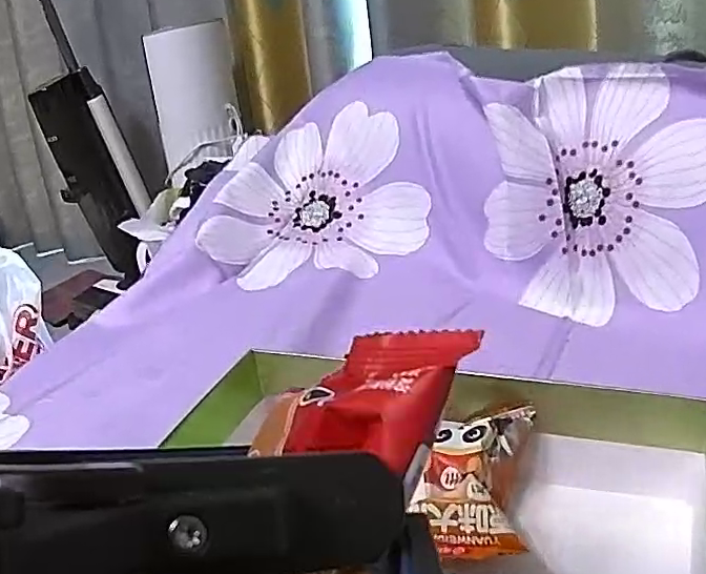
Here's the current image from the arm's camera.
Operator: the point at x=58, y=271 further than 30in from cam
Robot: Yes
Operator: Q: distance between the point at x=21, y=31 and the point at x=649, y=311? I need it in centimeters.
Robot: Close to 187.2cm.
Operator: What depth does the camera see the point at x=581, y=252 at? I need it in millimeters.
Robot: Depth: 534mm.
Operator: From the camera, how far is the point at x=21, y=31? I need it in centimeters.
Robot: Close to 165.3cm.
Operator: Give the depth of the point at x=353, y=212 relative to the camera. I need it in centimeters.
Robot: Its depth is about 67.4cm.
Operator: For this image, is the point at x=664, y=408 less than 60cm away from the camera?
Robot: Yes
